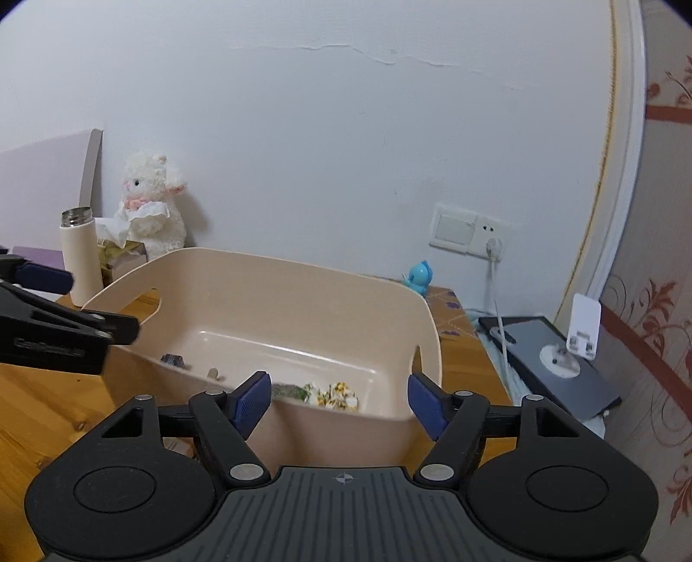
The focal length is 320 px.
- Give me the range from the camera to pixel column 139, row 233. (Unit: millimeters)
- 502mm
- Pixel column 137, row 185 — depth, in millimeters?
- 496mm
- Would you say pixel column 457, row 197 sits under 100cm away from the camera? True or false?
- True
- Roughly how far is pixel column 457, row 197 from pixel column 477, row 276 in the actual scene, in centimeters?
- 18.7cm
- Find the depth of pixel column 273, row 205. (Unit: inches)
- 24.7in
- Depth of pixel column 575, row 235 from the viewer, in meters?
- 0.627m
